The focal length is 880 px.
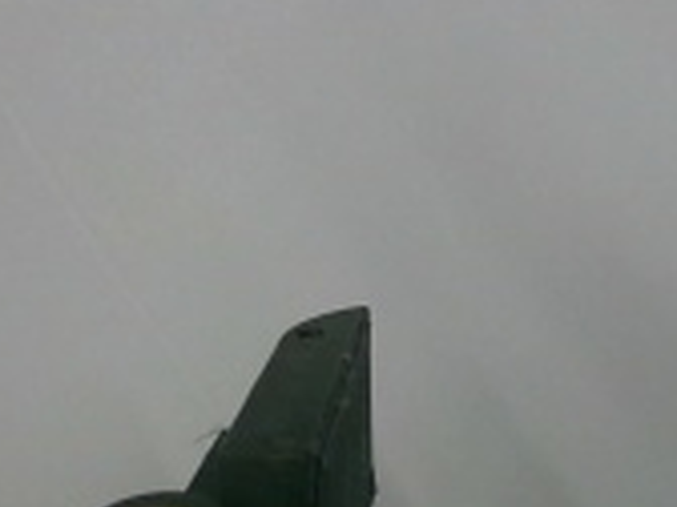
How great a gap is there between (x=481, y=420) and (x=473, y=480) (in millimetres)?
12

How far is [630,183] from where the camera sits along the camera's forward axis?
0.19m

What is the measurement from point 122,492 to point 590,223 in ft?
0.35

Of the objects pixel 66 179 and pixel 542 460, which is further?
pixel 66 179

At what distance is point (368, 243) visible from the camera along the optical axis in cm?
18.4

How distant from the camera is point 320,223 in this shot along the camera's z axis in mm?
187

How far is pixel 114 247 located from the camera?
189mm

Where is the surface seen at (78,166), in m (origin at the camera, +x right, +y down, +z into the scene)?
(-0.054, -0.018, 0.198)

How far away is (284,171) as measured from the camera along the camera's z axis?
0.19 m

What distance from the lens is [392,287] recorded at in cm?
18.0

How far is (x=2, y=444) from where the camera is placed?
0.17m

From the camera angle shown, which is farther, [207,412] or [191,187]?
[191,187]

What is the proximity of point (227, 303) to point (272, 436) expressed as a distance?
4.13 inches

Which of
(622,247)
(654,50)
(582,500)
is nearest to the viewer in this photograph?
(582,500)

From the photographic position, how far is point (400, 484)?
0.532ft

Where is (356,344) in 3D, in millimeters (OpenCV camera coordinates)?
(2, 10, 96)

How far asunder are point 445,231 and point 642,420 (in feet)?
0.18

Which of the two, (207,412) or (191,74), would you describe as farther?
(191,74)

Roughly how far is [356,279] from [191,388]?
3.9 centimetres

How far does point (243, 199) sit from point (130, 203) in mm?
23

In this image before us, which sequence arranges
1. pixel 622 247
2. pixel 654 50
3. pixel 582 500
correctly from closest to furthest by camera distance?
1. pixel 582 500
2. pixel 622 247
3. pixel 654 50

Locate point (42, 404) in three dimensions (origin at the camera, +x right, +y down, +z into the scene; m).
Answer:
(-0.056, 0.029, 0.175)

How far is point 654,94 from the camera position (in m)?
0.20
